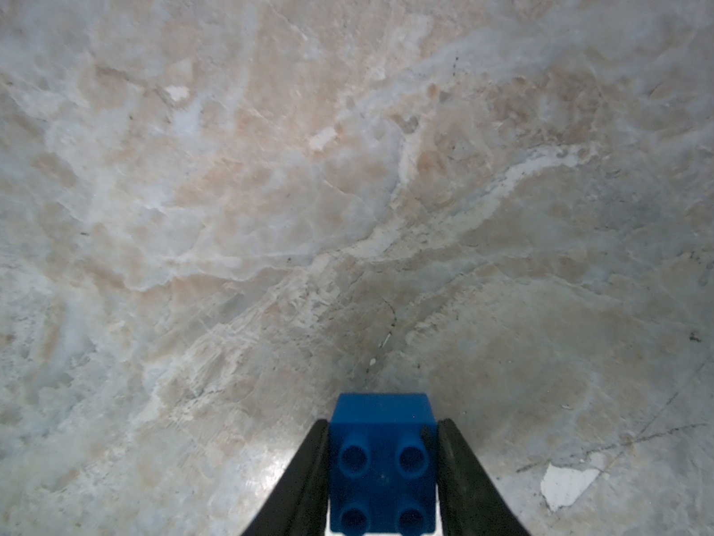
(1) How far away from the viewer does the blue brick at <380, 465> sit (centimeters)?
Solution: It's 8 cm away.
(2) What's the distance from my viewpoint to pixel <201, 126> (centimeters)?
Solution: About 11 cm from the camera.
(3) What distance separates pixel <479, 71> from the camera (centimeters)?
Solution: Roughly 11 cm.
